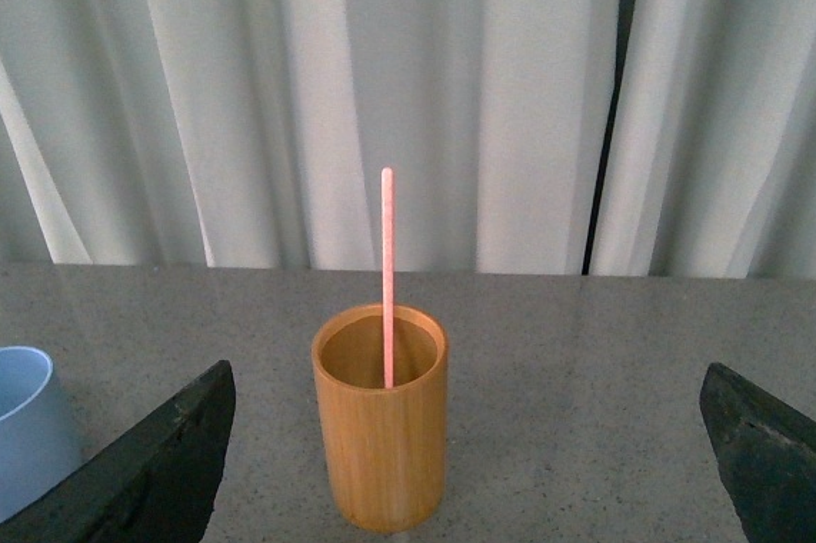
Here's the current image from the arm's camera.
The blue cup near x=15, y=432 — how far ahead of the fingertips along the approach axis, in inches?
6 in.
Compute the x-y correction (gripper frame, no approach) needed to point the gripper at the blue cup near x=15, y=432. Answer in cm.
24 cm to the left, 19 cm down.
